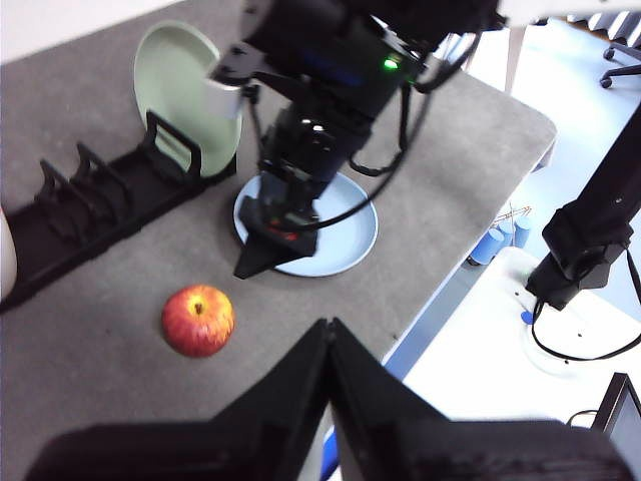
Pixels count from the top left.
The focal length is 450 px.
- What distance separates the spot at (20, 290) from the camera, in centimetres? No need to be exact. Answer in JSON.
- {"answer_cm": 50}
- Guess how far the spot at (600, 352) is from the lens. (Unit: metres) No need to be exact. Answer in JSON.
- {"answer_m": 0.59}
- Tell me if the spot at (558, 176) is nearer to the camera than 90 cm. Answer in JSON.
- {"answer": false}
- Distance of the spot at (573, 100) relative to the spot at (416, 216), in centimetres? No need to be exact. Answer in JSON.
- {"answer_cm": 222}
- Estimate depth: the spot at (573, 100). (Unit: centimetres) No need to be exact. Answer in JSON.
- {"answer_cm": 243}
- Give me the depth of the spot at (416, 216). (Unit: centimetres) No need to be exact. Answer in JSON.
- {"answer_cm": 68}
